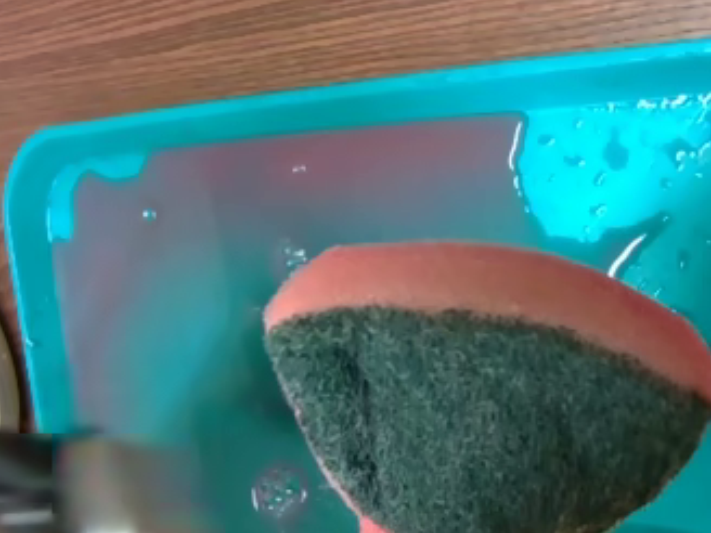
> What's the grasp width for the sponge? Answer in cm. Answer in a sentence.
I'd say 4.3cm.
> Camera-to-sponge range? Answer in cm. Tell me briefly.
About 8.3cm.
